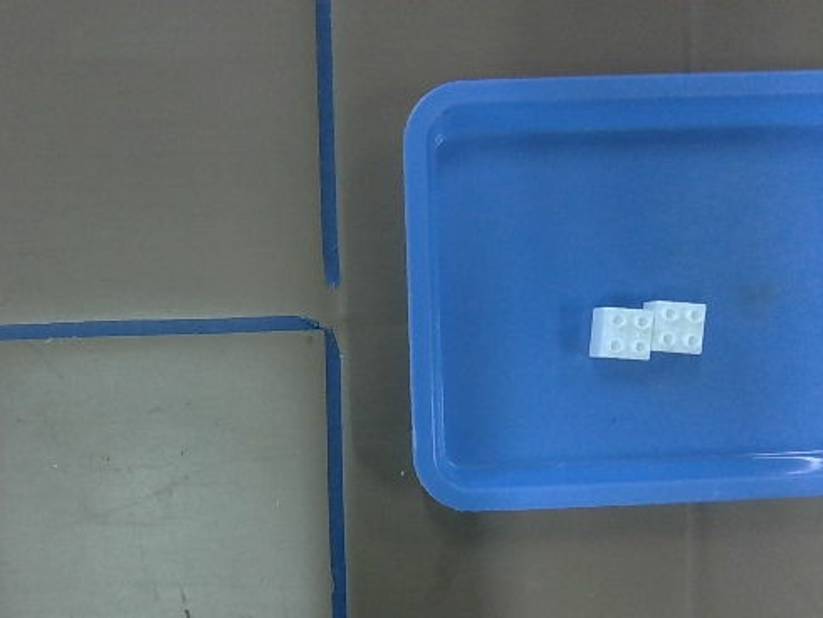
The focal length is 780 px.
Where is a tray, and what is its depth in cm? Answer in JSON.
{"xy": [518, 439], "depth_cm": 52.1}
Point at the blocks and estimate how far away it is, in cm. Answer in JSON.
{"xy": [647, 331], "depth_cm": 49.5}
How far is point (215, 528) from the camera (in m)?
0.52
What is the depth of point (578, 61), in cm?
50.2
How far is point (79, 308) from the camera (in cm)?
51.1
